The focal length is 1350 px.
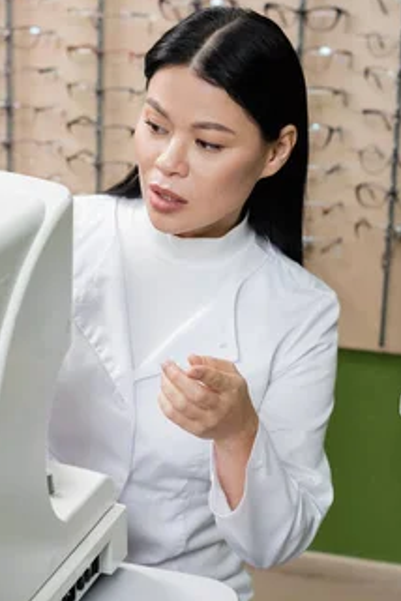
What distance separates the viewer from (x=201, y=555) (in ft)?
6.02

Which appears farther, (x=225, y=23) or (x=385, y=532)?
(x=385, y=532)

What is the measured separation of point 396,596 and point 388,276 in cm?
77

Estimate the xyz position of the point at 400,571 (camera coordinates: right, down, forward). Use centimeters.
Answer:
(48, 65, 322)

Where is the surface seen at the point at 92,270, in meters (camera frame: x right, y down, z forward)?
(-0.15, -0.04, 1.86)

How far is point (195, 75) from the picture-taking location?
5.72ft

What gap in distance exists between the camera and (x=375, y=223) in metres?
3.01

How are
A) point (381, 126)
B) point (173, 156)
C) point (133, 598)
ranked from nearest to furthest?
point (133, 598) < point (173, 156) < point (381, 126)

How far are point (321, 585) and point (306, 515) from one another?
5.31 ft

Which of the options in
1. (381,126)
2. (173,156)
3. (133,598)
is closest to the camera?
(133,598)

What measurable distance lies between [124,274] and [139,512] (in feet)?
1.07

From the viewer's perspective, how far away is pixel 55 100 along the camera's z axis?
3102 millimetres

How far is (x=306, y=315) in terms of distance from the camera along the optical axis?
6.08 ft

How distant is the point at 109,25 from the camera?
9.97 ft

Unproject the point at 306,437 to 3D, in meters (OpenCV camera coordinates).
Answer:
(0.14, 0.18, 1.76)

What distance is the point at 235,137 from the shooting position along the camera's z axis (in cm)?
176

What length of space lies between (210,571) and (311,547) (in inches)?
58.2

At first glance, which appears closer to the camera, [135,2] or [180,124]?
[180,124]

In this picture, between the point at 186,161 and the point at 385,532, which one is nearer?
the point at 186,161

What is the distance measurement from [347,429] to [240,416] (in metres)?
1.68

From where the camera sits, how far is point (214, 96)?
5.72ft

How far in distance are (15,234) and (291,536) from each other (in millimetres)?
627

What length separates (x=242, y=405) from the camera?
59.3 inches
